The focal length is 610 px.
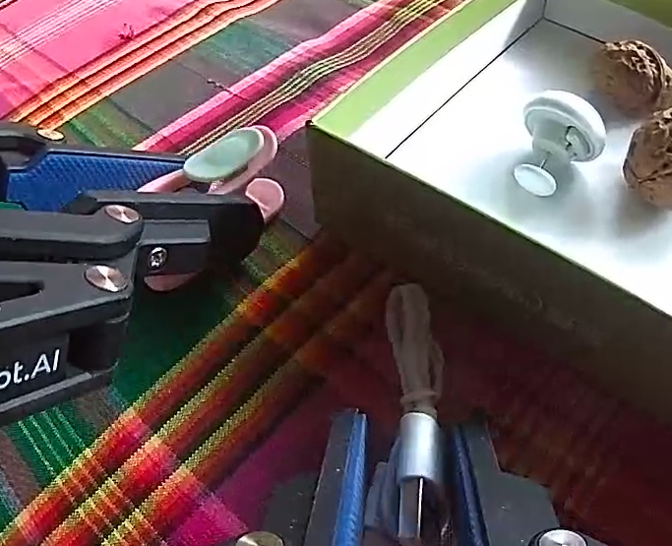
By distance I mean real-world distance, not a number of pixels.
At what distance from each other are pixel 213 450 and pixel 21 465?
0.050 m

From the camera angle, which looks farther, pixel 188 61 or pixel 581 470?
pixel 188 61

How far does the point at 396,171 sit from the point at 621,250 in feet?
0.238

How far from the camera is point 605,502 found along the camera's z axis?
11.5 centimetres

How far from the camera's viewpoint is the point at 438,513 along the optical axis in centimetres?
10.6

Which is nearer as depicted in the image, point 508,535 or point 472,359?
point 508,535

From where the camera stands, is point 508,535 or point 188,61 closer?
point 508,535

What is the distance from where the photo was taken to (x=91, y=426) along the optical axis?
0.134 meters

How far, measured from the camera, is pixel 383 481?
110 mm

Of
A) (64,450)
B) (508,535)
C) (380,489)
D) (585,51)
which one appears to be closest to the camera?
(508,535)

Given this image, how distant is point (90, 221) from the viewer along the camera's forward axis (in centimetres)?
10.2

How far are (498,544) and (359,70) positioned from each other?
0.578 feet

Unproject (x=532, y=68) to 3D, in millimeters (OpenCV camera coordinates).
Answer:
(70, -75, 202)

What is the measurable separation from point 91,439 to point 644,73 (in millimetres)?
190

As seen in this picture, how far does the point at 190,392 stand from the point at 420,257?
0.206 ft

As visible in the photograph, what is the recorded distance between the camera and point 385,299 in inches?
5.88

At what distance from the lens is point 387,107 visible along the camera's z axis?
0.525ft

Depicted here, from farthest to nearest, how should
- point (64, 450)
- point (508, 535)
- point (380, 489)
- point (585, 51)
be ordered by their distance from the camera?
point (585, 51)
point (64, 450)
point (380, 489)
point (508, 535)

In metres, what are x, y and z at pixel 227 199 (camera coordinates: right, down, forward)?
(-0.026, -0.018, 0.143)

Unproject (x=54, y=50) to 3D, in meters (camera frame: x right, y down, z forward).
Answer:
(-0.128, -0.099, 0.238)

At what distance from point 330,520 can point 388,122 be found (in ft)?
0.374

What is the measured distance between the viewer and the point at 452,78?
0.606 ft

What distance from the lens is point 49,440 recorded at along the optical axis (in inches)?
5.18
